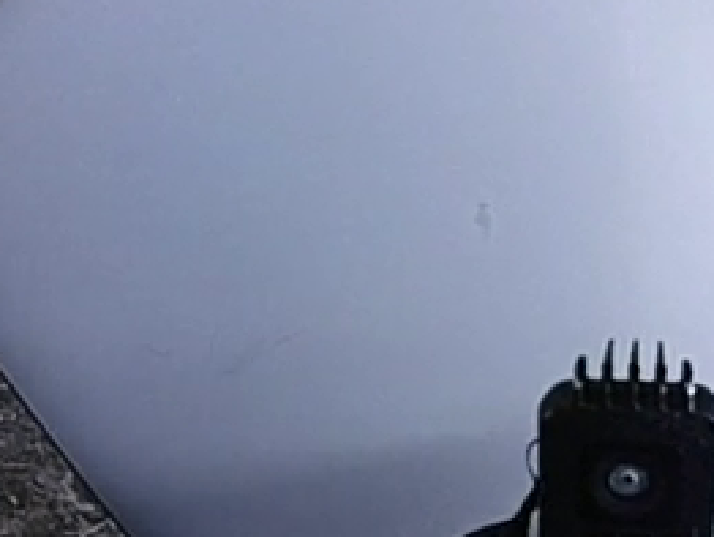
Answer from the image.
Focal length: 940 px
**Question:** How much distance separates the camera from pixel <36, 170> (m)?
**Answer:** 0.851 meters

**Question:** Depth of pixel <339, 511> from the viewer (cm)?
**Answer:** 78.7 centimeters

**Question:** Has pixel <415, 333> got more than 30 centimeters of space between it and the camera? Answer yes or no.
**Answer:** yes

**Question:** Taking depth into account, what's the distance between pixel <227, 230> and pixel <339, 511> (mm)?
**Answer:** 261 millimeters

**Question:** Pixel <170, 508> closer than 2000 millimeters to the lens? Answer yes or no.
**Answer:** yes

